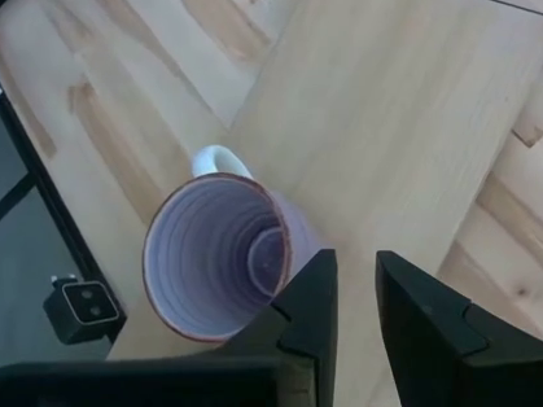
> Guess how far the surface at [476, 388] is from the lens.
The range from the camera to the surface at [476, 388] is 5.4 cm.
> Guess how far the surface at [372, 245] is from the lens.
The range from the camera to the surface at [372, 245] is 29.1 cm.
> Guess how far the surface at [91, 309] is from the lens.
The range from the camera to the surface at [91, 309] is 39.3 cm.
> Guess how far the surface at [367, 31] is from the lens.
The range from the camera to the surface at [367, 31] is 31.9 cm.
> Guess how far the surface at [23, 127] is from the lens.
The range from the camera to the surface at [23, 127] is 52.4 cm.
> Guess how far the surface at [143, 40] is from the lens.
The range from the camera to the surface at [143, 40] is 47.4 cm.
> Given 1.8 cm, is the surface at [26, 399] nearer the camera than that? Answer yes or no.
no
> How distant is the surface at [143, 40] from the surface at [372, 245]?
The distance separating the surface at [372, 245] and the surface at [143, 40] is roughly 34.6 cm.
